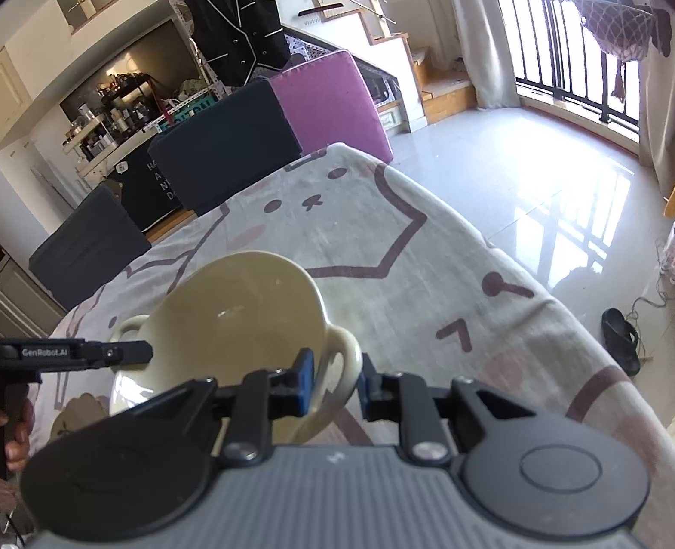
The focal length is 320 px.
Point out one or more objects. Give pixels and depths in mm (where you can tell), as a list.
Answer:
- black slipper (621, 337)
- bowl (237, 312): 207 mm

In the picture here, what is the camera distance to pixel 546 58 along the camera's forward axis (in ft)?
5.124

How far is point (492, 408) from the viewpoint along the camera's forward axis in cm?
7.2

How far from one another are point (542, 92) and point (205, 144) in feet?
7.821

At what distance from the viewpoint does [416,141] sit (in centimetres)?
195.8

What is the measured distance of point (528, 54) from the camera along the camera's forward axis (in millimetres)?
1671

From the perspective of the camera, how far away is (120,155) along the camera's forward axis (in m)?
1.537

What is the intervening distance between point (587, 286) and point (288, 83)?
5.367 feet

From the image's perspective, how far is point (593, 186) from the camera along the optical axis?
47.36 inches

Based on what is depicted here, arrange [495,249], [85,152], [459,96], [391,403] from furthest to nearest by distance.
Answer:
[459,96], [85,152], [495,249], [391,403]

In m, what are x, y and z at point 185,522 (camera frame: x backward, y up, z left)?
(-0.034, -0.038, 0.024)

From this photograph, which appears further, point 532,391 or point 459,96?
point 459,96

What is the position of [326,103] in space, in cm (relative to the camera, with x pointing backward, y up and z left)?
(-154.9, 91.9, 5.9)

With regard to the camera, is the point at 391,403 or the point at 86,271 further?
the point at 86,271

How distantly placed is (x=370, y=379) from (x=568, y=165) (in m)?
1.905

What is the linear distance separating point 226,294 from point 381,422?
13.2 centimetres

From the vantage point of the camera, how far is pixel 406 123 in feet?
6.754

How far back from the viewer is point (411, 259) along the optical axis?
259mm
